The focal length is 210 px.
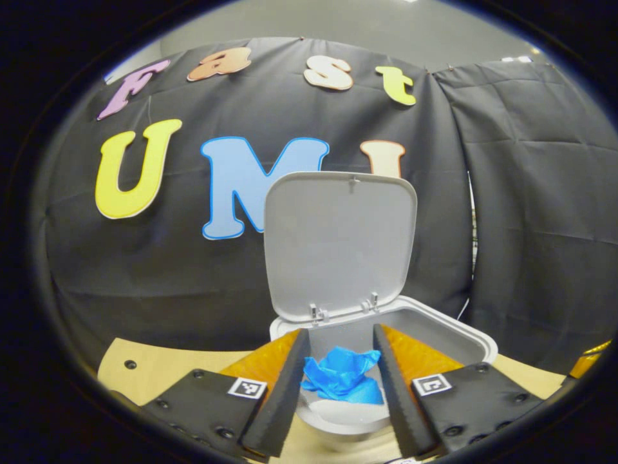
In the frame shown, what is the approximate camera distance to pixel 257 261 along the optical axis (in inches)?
24.69

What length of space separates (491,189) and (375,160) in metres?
0.512

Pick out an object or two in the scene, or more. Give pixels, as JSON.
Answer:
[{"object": "wooden table", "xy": [145, 374]}]

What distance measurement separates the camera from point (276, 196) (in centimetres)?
23.5

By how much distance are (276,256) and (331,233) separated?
0.078m

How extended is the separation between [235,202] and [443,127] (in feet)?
3.368

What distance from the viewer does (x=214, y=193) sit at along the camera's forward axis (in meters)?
0.580

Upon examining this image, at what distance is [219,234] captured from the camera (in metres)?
0.589

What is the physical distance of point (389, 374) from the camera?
0.214 feet

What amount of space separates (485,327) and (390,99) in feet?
4.295

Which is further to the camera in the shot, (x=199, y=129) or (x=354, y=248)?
(x=199, y=129)

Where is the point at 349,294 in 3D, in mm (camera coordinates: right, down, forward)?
(59, 107, 294)

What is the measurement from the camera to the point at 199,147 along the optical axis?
55.8 centimetres

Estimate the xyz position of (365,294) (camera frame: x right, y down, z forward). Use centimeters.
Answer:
(8.9, 11.3, 30.5)

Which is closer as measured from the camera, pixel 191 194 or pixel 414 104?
pixel 191 194

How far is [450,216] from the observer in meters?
0.764

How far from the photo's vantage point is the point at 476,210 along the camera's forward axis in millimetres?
648

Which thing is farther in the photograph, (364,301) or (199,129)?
(199,129)
